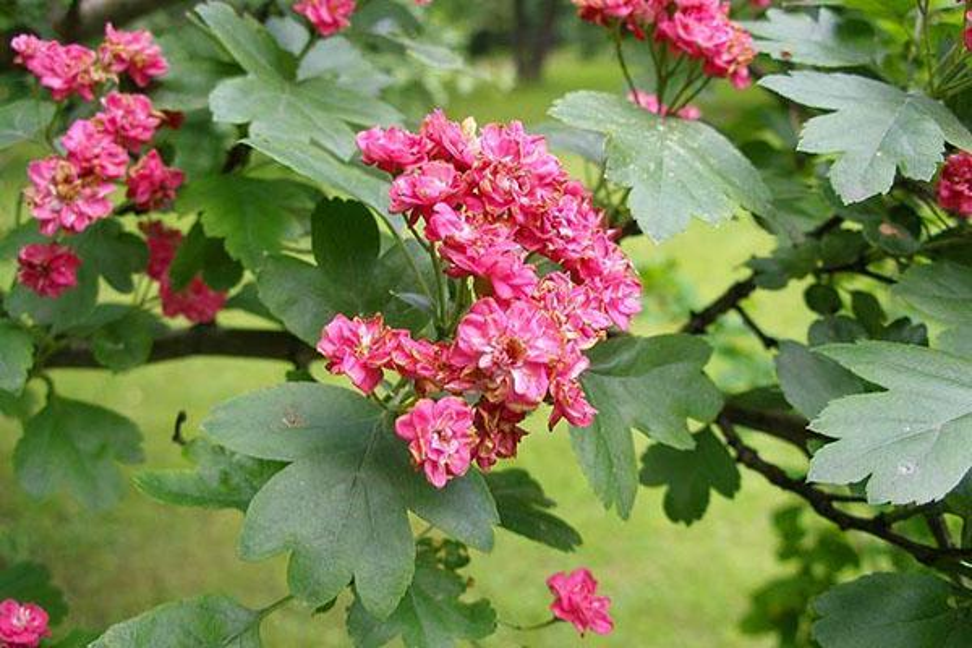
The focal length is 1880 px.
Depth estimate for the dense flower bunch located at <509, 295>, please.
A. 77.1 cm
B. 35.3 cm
B. 35.3 cm
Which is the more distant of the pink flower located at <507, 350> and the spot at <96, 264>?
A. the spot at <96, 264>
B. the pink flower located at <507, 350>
A. the spot at <96, 264>
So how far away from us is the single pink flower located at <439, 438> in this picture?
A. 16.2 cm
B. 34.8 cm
B. 34.8 cm
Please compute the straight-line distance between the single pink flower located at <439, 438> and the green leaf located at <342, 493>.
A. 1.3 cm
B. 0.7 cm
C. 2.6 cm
C. 2.6 cm
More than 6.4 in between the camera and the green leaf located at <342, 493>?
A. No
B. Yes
B. Yes
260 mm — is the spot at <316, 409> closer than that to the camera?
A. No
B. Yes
A. No
